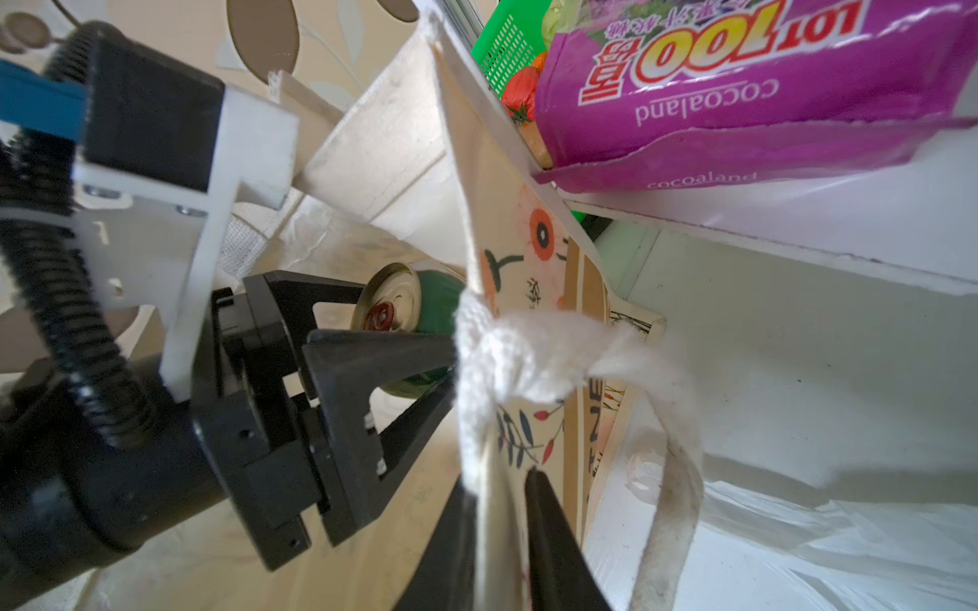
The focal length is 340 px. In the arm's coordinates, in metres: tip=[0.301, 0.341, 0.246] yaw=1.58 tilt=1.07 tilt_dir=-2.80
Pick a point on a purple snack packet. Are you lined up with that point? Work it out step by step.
Purple snack packet: pixel (741, 95)
Going straight down, the gripper lands at: (648, 495)
Error right in the image ≈ 0.089 m
Error up in the image ≈ 0.106 m
Image right, in the arm's axes = (cos(yaw), sin(yaw)) = (cos(1.58), sin(1.58)) = (-0.009, 1.000)
Image up, in the arm's axes = (-sin(yaw), cos(yaw)) = (-1.000, -0.009)
Move = error right × image right + error up × image up = 0.089 × (-0.009, 1.000) + 0.106 × (-1.000, -0.009) = (-0.107, 0.088) m
New position = tip + move = (0.301, 0.341) + (-0.107, 0.088) = (0.194, 0.429) m
Length of the move = √((-0.107)² + 0.088²) = 0.139 m
Lined up (within 0.02 m)? 0.139 ≥ 0.02, so no
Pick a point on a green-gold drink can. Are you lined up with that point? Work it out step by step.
Green-gold drink can: pixel (408, 307)
Going straight down, the gripper lands at: (648, 495)
Error right in the image ≈ -0.058 m
Error up in the image ≈ 0.075 m
Image right, in the arm's axes = (cos(yaw), sin(yaw)) = (cos(1.58), sin(1.58)) = (-0.009, 1.000)
Image up, in the arm's axes = (-sin(yaw), cos(yaw)) = (-1.000, -0.009)
Move = error right × image right + error up × image up = -0.058 × (-0.009, 1.000) + 0.075 × (-1.000, -0.009) = (-0.074, -0.059) m
New position = tip + move = (0.301, 0.341) + (-0.074, -0.059) = (0.227, 0.282) m
Length of the move = √((-0.074)² + (-0.059)²) = 0.095 m
Lined up (within 0.02 m)? 0.095 ≥ 0.02, so no
